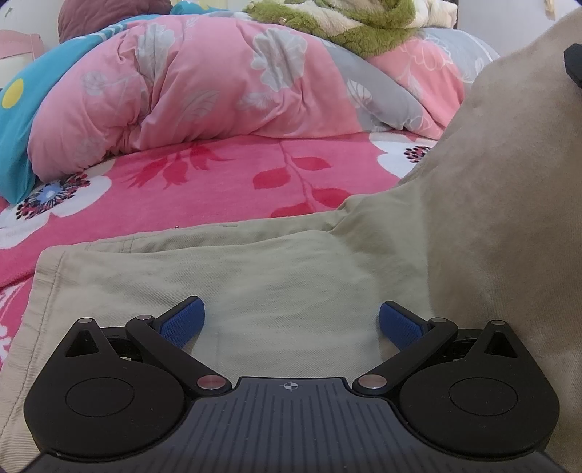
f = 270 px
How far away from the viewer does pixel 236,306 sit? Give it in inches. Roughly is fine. 6in
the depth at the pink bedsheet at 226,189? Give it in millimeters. 290mm
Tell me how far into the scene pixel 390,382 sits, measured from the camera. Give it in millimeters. 60mm
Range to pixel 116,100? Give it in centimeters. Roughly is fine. 28cm
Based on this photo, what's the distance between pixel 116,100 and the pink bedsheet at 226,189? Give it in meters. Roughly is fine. 0.22m
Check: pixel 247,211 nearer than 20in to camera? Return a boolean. True
